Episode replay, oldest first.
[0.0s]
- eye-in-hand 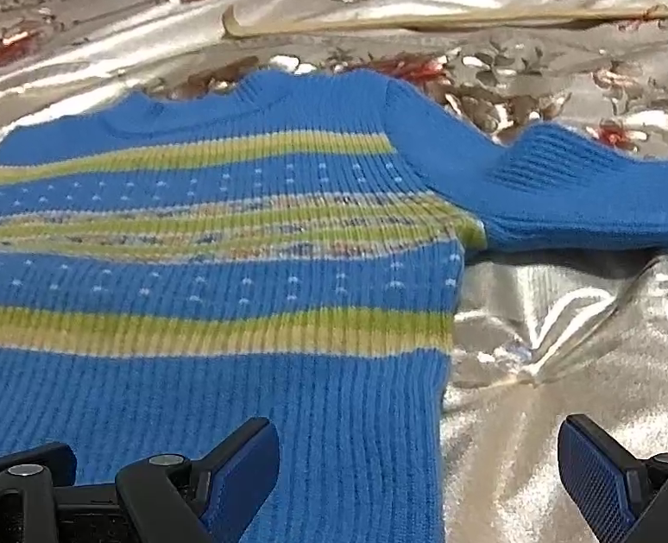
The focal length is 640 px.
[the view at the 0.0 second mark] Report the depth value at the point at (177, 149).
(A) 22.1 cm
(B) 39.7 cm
B
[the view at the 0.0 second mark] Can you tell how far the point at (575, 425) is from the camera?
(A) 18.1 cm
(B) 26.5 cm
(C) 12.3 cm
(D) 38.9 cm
C
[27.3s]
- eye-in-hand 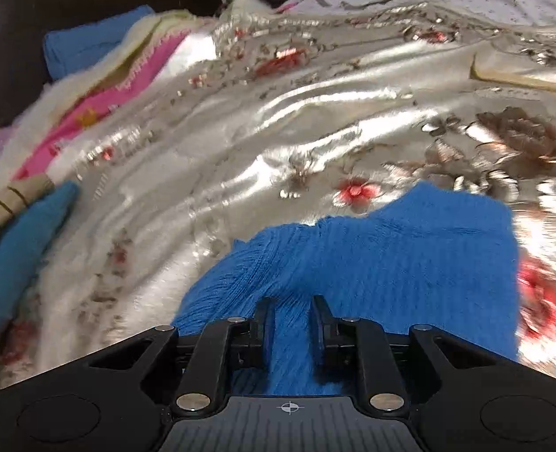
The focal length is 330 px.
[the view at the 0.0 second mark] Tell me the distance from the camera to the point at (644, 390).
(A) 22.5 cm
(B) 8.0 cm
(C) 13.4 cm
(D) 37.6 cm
A
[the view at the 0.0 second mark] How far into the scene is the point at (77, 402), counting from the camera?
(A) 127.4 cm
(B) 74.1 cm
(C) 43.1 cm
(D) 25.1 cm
D
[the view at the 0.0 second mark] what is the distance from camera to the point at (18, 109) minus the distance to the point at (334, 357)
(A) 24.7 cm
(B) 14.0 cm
A
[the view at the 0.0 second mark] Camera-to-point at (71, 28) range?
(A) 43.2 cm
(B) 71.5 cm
B
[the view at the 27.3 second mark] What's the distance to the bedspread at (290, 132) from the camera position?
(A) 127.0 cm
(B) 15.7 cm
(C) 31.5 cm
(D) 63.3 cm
C
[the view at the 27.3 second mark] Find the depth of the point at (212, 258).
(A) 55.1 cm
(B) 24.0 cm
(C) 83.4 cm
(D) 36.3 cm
B
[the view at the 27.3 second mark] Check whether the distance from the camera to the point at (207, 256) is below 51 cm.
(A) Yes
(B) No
A
